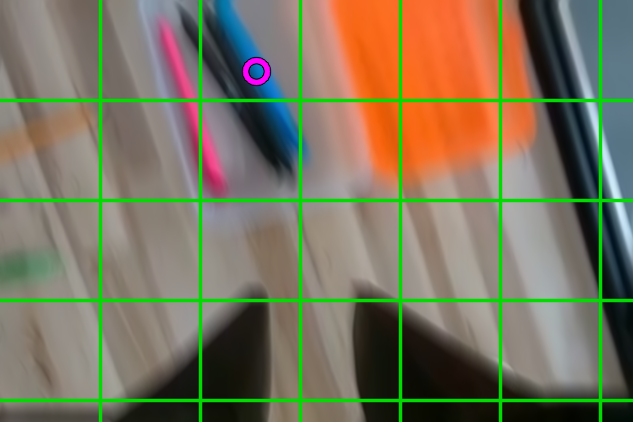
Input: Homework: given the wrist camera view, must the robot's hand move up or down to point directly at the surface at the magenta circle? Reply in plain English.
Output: Direction: up.
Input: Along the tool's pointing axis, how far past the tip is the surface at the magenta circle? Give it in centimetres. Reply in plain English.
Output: 28.2 cm along the approach axis.
